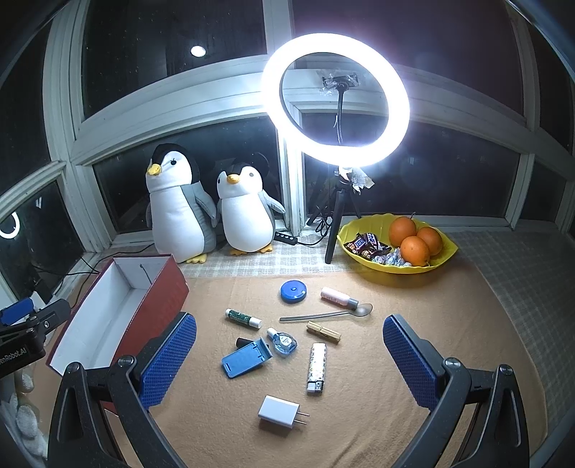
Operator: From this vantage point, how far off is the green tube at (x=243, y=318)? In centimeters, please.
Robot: I'd say 36.7 centimeters.
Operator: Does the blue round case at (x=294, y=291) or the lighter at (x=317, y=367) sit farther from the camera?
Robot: My answer is the blue round case.
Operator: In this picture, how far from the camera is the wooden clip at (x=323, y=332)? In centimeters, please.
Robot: Approximately 33.6 centimeters.
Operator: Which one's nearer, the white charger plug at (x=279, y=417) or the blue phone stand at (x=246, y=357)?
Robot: The white charger plug sits closer.
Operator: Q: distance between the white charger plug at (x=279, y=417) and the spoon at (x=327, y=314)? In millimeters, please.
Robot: About 199 millimeters, straight-line.
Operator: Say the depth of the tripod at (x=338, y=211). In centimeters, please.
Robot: 46.0 centimeters or so.
